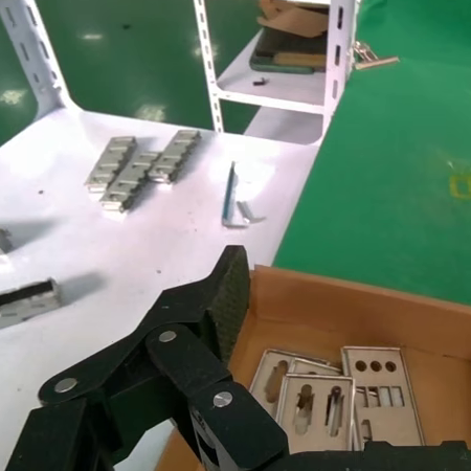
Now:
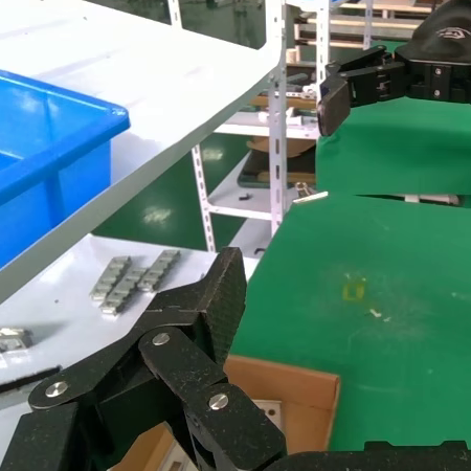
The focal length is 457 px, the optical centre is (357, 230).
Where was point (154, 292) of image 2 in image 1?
[171, 184]
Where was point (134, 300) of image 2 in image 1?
[145, 194]
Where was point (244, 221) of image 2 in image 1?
[258, 110]
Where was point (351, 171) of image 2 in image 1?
[399, 46]
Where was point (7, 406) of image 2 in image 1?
out of view
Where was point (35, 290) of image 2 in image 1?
[10, 176]
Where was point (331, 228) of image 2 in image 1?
[413, 102]
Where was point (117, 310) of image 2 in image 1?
[124, 206]
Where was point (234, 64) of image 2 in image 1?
out of view
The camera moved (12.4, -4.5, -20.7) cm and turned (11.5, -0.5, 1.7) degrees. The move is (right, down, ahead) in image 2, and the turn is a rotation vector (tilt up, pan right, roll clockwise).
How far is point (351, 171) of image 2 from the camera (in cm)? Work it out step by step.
Match in image 1: (399, 46)
Lens distortion: small
Without the rotation = (399, 46) rotated by (-11.5, 0.5, -1.7) degrees = (397, 145)
Disparity in x = 397 - 351 = 46 px
Pixels from centre = 397 - 357 = 40 px
Depth = (focal length · move right - pixels from centre · move ahead) / disparity = (457 · 12.4 - 40 · (-20.7)) / 46 = (5666.8 - (-828)) / 46 = 6494.8 / 46 = 141.2 cm
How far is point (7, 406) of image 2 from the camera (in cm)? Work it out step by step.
Match in image 1: out of view, so can't triangulate
Estimated depth ≈ 62.2 cm
